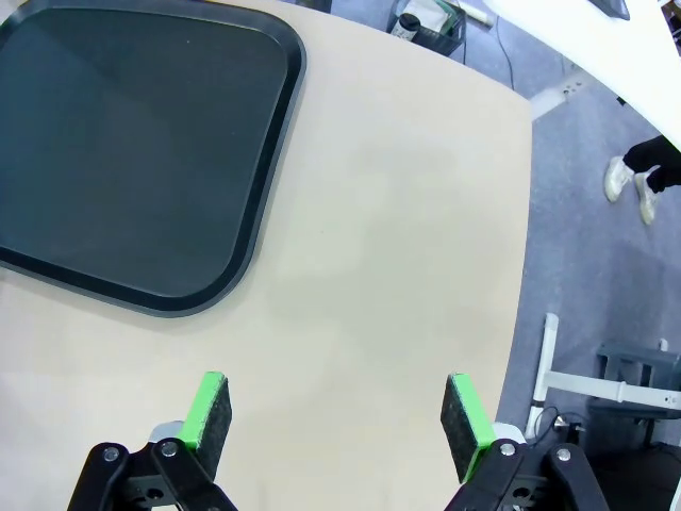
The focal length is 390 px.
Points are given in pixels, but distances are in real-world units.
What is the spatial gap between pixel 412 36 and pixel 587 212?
105.8 centimetres

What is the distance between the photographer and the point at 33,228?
0.236m

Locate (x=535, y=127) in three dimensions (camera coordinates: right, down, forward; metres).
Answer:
(0.827, -0.584, 1.427)

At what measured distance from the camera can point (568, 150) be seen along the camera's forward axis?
146.7 centimetres

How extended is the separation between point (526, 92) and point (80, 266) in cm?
175.2

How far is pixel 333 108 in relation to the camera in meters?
0.307

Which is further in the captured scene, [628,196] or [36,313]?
[628,196]

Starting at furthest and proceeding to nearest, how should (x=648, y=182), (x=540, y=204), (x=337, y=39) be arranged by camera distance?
(x=648, y=182) > (x=540, y=204) > (x=337, y=39)

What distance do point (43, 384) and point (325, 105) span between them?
0.330 metres

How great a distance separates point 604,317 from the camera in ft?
4.728

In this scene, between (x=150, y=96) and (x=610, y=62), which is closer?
(x=150, y=96)

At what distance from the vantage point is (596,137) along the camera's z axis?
5.036 feet

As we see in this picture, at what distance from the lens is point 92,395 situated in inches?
9.46

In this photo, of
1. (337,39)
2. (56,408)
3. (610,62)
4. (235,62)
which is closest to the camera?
(56,408)

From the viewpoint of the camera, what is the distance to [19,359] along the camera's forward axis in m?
0.226

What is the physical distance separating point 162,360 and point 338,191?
0.189 metres

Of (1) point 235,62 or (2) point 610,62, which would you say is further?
(2) point 610,62

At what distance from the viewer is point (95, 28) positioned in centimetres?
25.8

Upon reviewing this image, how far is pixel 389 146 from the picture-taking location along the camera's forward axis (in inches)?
12.47

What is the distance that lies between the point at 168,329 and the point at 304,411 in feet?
0.393

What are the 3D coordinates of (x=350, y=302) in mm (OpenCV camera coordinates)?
(7, 30, 296)

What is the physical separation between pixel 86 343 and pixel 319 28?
335mm

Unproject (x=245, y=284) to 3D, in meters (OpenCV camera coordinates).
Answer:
(-0.071, 0.015, 0.278)
